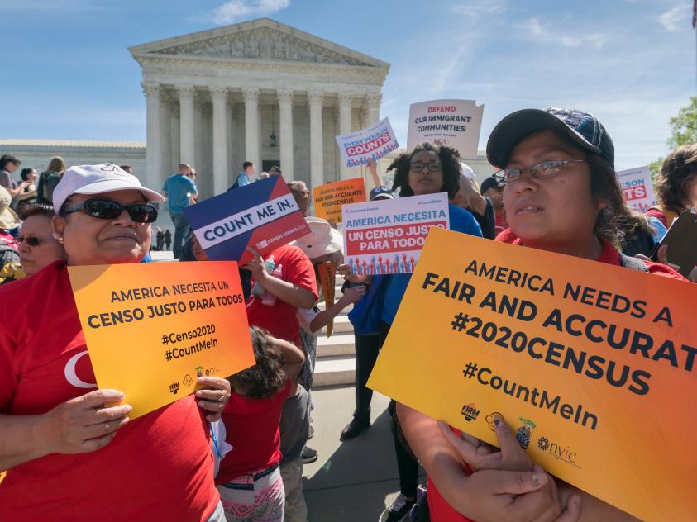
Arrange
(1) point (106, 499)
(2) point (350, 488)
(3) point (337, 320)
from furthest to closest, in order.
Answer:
(3) point (337, 320) > (2) point (350, 488) > (1) point (106, 499)

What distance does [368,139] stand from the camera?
21.3 feet

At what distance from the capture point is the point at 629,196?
5302 millimetres

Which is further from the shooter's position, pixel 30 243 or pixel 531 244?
pixel 30 243

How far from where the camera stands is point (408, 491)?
2862 mm

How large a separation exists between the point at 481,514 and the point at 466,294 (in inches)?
21.5

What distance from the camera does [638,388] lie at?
939 millimetres

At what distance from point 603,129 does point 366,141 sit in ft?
17.7

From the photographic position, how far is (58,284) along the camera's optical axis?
153cm

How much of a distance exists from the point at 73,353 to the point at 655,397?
1698 millimetres

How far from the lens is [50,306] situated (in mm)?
1433

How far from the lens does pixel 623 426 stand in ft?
3.03

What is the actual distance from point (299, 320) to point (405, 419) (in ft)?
8.21

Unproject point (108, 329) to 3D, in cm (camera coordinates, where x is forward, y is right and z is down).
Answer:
(133, -78, 22)

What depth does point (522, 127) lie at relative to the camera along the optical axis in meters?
1.38

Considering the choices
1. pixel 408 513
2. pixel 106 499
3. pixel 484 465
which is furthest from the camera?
pixel 408 513

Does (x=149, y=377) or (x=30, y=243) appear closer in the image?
(x=149, y=377)

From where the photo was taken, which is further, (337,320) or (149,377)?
(337,320)

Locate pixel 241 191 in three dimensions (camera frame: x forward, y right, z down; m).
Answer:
(2.98, -0.78, -0.51)

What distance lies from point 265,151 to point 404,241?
3505 centimetres

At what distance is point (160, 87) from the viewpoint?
102ft

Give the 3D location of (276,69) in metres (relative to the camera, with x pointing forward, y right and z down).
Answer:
(32.23, -5.67, -15.16)

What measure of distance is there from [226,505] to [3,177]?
29.4ft
